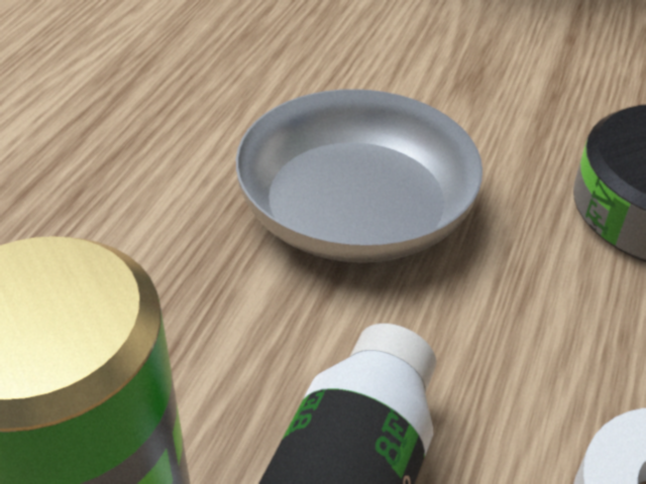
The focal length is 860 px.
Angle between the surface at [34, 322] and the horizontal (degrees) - 0°
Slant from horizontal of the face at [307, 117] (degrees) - 63°
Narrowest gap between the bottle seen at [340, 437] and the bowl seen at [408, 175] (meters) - 0.044 m
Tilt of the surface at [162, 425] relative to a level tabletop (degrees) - 90°
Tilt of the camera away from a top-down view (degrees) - 46°
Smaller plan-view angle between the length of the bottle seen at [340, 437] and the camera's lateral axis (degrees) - 67°
